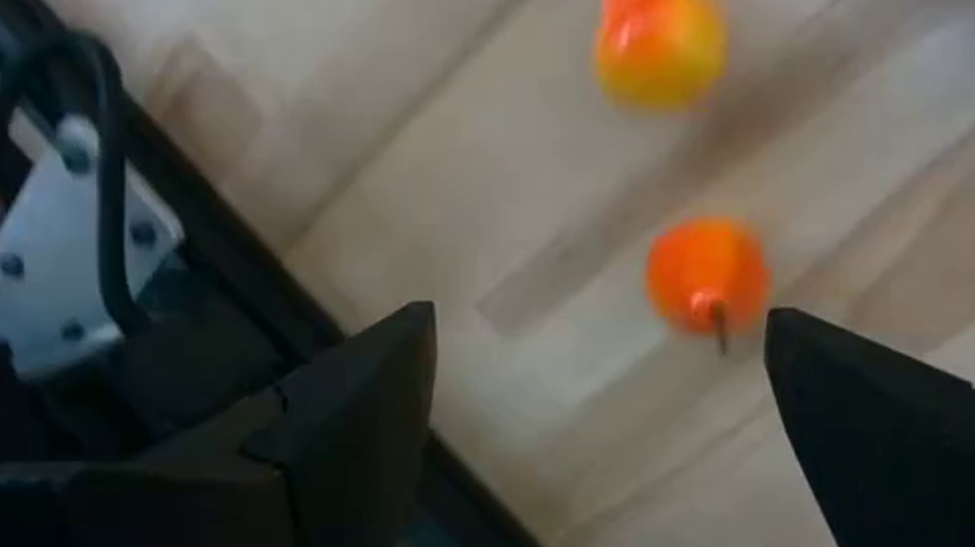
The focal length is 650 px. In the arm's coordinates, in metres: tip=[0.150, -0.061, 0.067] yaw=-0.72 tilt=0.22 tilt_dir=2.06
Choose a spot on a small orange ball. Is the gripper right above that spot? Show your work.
Small orange ball: pixel (707, 277)
Spot straight below the gripper: (636, 215)
Gap right in the picture: about 0.019 m
Gap up in the picture: about -0.007 m
Picture right, in the arm's axes = (cos(yaw), sin(yaw)) = (cos(-0.72), sin(-0.72)) = (0.752, -0.659)
Picture up, in the arm's axes = (-sin(yaw), cos(yaw)) = (0.659, 0.752)
Move = gap right * picture right + gap up * picture up = 0.019 * (0.752, -0.659) + (-0.007) * (0.659, 0.752) = (0.010, -0.018) m
New position = tip + move = (0.150, -0.061) + (0.010, -0.018) = (0.160, -0.079) m
Distance to move = sqrt(0.010^2 + (-0.018)^2) = 0.021 m
Lined up (within 0.02 m)? 0.021 >= 0.02, so no
